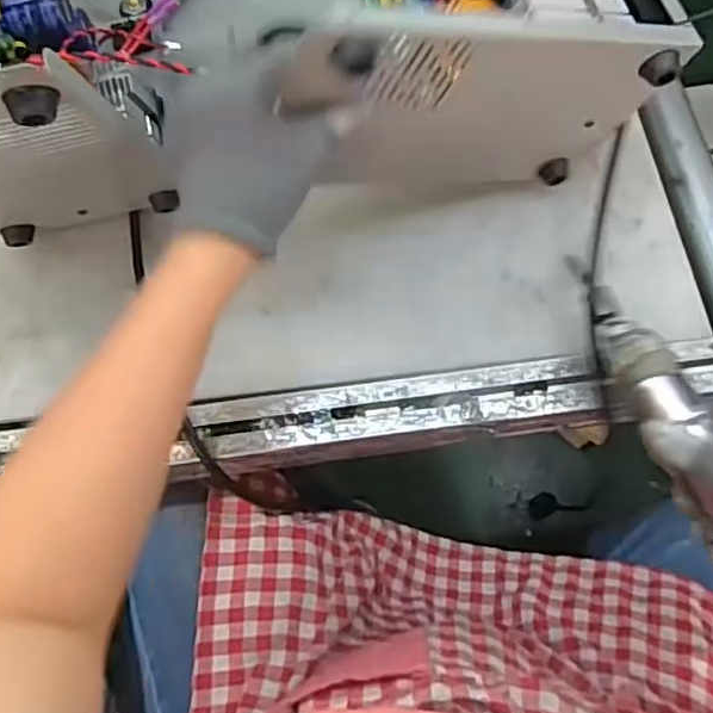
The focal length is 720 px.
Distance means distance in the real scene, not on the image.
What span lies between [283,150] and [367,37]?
0.074 meters

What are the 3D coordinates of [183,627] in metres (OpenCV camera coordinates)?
(-0.130, 0.197, 0.572)

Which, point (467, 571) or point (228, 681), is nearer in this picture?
point (228, 681)

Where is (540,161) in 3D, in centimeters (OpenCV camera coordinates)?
(14.5, -15.6, 55.5)

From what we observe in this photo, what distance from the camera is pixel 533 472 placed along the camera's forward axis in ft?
4.046

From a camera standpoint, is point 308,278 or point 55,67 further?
point 308,278

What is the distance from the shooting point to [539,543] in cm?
122.9

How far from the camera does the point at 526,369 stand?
21.02 inches

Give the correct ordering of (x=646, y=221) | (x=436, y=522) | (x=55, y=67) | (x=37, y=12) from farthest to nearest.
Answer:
1. (x=436, y=522)
2. (x=646, y=221)
3. (x=37, y=12)
4. (x=55, y=67)

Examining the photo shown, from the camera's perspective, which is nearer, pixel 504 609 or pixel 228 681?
pixel 228 681

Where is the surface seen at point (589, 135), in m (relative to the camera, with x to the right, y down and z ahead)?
(0.179, -0.173, 0.540)

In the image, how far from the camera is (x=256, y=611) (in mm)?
577

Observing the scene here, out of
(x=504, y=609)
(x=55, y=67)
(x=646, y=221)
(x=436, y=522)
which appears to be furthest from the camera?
(x=436, y=522)

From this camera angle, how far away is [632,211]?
575mm

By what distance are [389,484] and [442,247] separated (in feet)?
2.279

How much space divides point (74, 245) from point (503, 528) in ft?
2.934

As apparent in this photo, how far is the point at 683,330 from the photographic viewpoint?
0.546 metres

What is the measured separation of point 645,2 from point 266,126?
28.6cm

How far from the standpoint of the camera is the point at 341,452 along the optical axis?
567 mm

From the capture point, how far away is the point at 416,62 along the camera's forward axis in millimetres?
441

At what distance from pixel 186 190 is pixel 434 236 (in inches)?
9.56

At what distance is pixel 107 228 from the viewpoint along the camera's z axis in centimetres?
56.9

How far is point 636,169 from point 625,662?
39.9 cm
